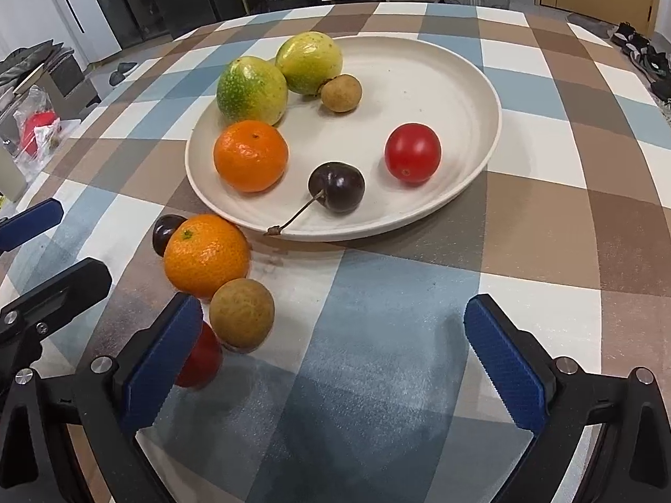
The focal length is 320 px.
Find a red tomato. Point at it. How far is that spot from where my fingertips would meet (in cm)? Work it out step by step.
Where the fingertips would meet: at (336, 298), depth: about 12.9 cm
Red tomato: at (412, 151), depth: about 15.0 cm
Forward = object depth - fingertip depth = 15.0 - 12.9 = 2.1 cm
Right of the fingertips: about 3.7 cm
Down from the fingertips: about -6.4 cm
Straight-line distance = sqrt(forward^2 + right^2 + down^2) = sqrt(2.1^2 + 3.7^2 + (-6.4)^2) = 7.7 cm
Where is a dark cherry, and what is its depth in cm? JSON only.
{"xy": [337, 186], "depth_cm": 14.9}
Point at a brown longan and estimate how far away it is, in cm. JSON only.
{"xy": [340, 93], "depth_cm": 20.1}
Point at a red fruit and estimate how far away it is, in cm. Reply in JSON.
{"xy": [202, 357], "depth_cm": 11.3}
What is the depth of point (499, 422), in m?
0.09
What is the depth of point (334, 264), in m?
0.15
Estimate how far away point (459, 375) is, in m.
0.11
